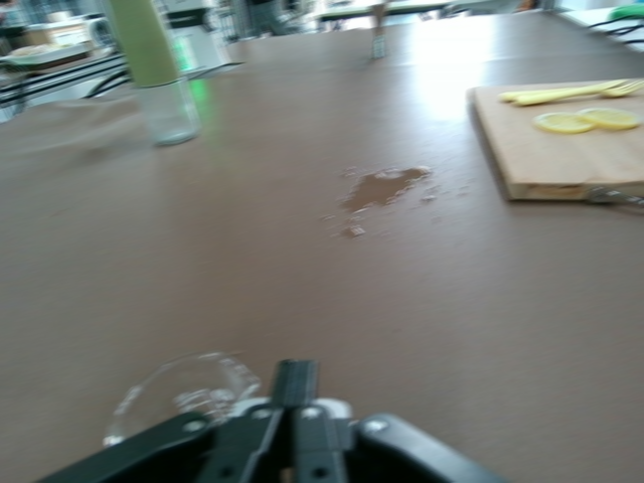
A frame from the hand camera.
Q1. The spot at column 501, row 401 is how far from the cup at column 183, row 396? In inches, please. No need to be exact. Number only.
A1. 6

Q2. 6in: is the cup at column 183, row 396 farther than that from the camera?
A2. yes

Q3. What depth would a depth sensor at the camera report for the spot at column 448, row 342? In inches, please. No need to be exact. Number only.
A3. 9

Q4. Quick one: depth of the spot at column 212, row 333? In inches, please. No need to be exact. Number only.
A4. 10

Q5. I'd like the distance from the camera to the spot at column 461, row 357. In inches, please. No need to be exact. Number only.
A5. 8

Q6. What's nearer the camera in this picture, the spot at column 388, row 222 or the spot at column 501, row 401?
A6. spot at column 501, row 401

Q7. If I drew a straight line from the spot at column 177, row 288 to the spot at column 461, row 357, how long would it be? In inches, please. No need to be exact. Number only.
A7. 8

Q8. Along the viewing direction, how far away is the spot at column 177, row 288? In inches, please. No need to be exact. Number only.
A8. 11

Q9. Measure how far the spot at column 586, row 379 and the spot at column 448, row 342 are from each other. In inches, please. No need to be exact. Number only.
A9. 3

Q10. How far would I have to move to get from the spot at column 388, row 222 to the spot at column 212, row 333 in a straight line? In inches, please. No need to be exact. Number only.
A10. 7

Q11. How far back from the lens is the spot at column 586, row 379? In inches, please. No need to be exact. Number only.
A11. 8

